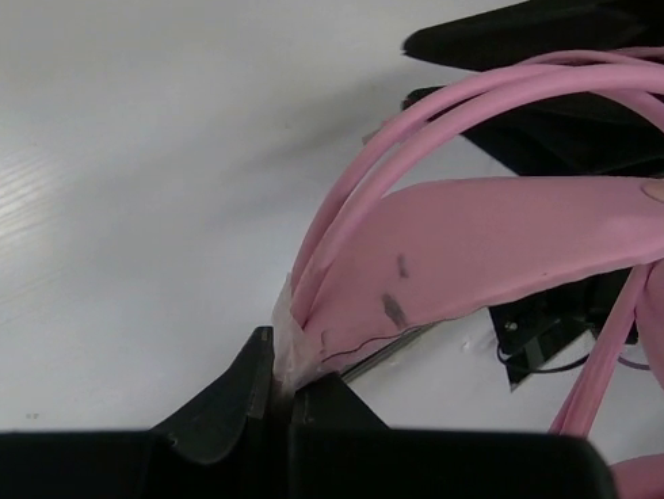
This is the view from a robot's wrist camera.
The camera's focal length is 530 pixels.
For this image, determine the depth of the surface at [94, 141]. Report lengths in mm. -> 393 millimeters.
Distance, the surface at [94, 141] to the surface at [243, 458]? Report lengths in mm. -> 379 millimeters.
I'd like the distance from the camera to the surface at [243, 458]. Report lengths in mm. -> 68 millimeters.
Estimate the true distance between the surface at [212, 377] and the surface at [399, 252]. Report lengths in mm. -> 365 millimeters.
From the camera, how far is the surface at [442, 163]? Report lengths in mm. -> 541 millimeters.
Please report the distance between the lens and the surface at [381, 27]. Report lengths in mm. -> 501 millimeters.
